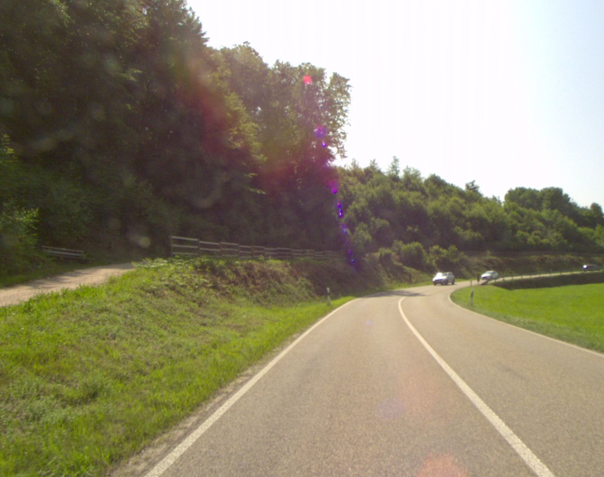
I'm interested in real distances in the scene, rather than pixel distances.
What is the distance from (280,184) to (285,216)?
13.2ft

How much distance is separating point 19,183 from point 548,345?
58.0ft

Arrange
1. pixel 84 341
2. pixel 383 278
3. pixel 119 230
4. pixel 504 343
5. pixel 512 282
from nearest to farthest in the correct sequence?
pixel 84 341
pixel 504 343
pixel 119 230
pixel 383 278
pixel 512 282

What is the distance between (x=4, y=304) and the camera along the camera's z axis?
9.94 m

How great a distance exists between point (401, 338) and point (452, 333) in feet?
5.67

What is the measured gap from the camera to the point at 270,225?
4681 cm

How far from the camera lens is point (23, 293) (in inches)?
455

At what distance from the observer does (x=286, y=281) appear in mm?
29438

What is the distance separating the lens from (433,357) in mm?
8334

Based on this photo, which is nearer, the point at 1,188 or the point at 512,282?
the point at 1,188

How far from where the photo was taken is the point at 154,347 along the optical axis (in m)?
8.34

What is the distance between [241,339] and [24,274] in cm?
681

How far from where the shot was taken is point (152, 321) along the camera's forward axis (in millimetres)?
10198

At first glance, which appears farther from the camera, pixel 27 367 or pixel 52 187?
pixel 52 187

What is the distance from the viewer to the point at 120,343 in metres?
7.96

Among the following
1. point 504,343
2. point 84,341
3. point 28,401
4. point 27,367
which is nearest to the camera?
point 28,401

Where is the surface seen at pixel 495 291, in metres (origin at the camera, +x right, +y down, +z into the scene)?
(22.61, 6.05, 47.68)

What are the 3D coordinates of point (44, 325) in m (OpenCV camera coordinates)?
(-4.30, 1.53, 8.04)

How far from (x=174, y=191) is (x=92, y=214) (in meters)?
11.6

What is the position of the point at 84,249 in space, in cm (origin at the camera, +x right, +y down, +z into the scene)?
(-889, 58, 1988)

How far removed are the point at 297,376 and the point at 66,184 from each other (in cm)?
1942

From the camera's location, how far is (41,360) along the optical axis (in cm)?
609

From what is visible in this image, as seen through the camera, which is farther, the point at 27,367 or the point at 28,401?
the point at 27,367
